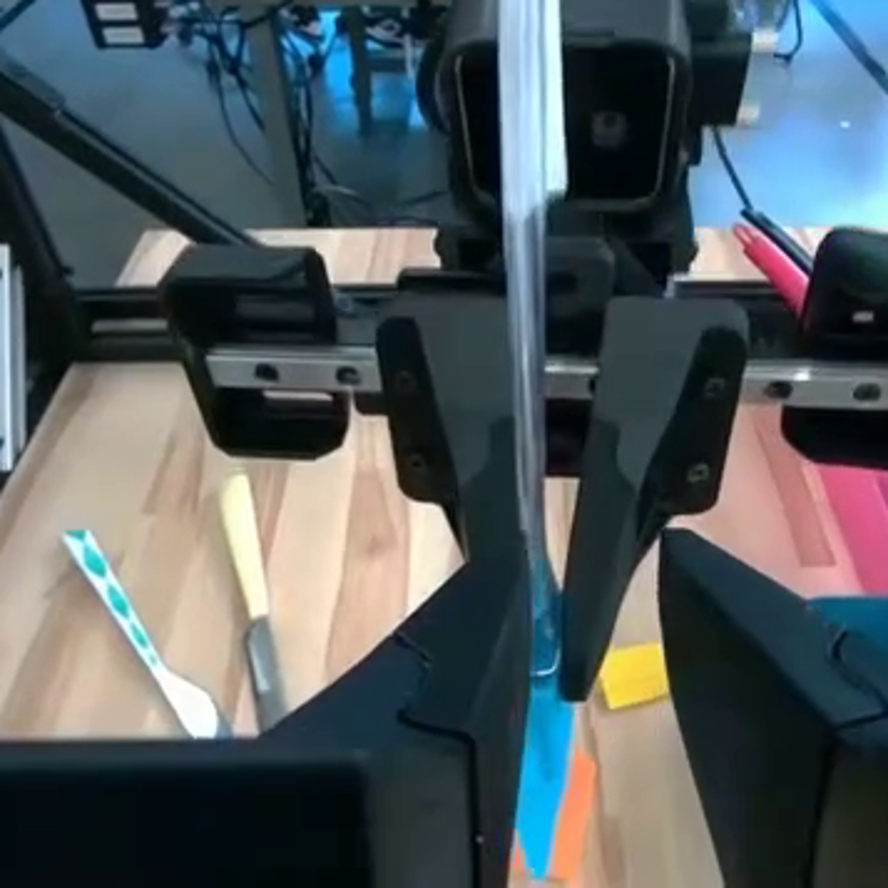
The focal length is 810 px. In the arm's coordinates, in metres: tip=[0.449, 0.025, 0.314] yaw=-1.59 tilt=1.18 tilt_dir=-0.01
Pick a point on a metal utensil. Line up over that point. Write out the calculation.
Metal utensil: at (200, 717)
Where the gripper would land: (603, 680)
Error right in the image ≈ -0.195 m
Error up in the image ≈ 0.140 m, ignoring height (the point only appears below the landing spot because of the viewpoint)
Image right, in the arm's axes = (cos(yaw), sin(yaw)) = (cos(-1.59), sin(-1.59)) = (-0.019, -1.000)
Image up, in the arm's axes = (-sin(yaw), cos(yaw)) = (1.000, -0.019)
Move = error right × image right + error up × image up = -0.195 × (-0.019, -1.000) + 0.140 × (1.000, -0.019) = (0.144, 0.192) m
Goal = tip + move = (0.449, 0.025) + (0.144, 0.192) = (0.593, 0.217) m
Distance to move = √(0.144² + 0.192²) = 0.240 m
Lined up before the move (within 0.02 m)? 0.240 ≥ 0.02, so no
